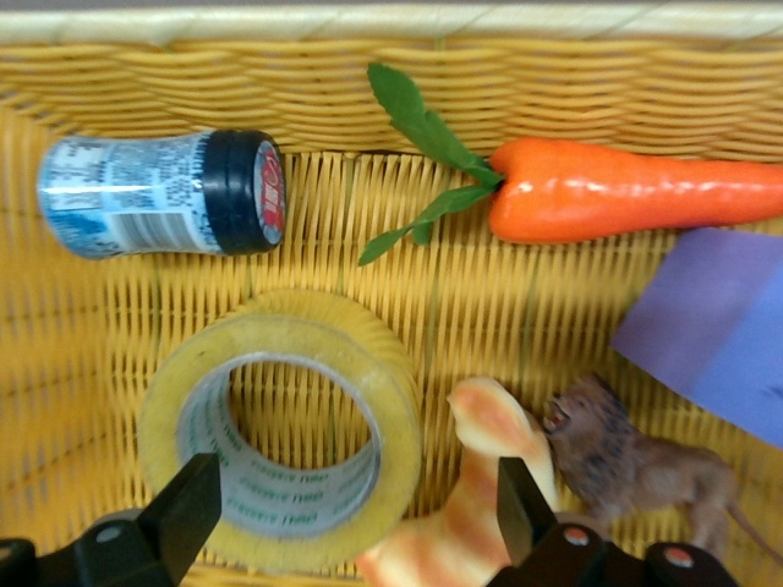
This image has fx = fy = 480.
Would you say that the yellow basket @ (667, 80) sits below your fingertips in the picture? No.
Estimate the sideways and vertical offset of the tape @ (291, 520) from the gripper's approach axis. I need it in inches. In the gripper's own frame, pointing the fingers straight at the tape @ (291, 520) calls for a shift of 1.3 inches to the left and 1.6 inches down.
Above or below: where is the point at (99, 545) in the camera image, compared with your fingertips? The point at (99, 545) appears below the fingertips in the camera image.
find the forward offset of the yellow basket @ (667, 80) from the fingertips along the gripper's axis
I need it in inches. 0.2 inches forward.
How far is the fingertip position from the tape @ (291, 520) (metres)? My estimate: 0.063 metres.
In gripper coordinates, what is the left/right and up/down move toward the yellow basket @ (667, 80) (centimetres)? To center the yellow basket @ (667, 80) on the tool axis, the gripper moves 10.1 centimetres to the right and 13.1 centimetres up.
